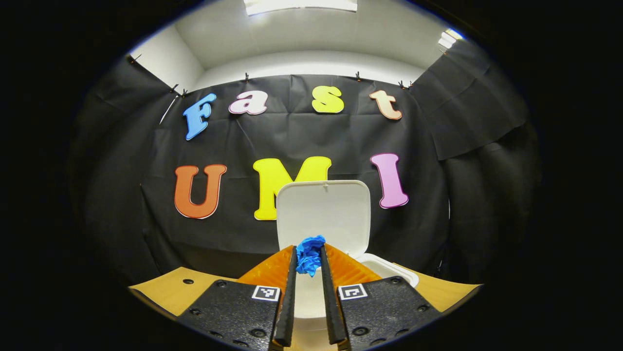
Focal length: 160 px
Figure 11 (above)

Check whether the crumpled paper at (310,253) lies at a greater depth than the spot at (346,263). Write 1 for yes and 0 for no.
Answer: 1
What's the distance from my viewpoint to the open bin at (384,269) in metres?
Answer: 0.208 m
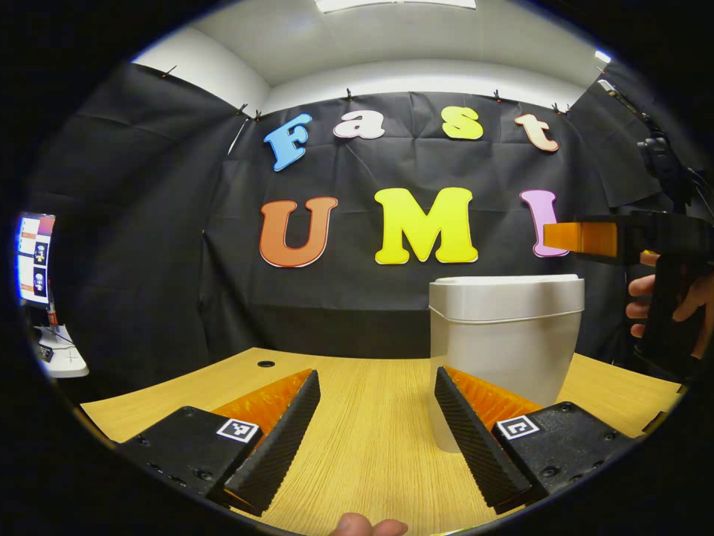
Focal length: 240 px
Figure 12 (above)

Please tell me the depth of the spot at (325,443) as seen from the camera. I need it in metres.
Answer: 0.245 m
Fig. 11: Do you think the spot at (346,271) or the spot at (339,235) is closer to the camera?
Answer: the spot at (346,271)
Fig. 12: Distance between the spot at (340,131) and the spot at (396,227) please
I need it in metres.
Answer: 0.565 m
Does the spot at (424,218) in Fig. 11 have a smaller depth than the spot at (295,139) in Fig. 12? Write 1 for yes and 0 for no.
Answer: 1
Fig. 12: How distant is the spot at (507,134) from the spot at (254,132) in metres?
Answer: 1.184 m
